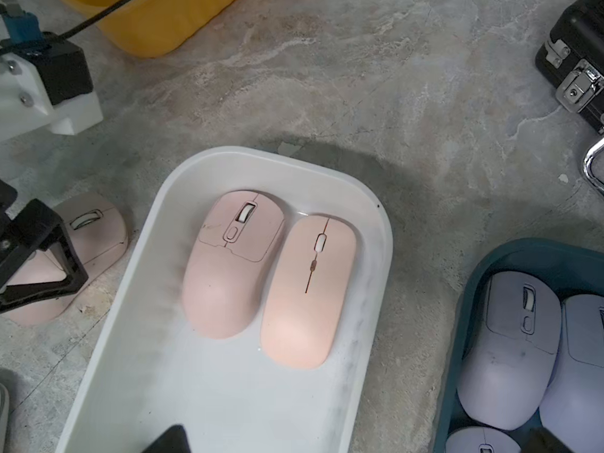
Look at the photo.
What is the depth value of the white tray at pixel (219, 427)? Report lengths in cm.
Roughly 27.4 cm.
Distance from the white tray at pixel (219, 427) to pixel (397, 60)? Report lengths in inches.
13.3 in
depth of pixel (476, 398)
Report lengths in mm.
The camera is 235 mm from pixel (476, 398).
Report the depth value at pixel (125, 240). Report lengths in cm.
The depth is 32.0 cm.
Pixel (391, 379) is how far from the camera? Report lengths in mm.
Roughly 269 mm.
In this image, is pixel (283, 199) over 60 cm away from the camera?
no
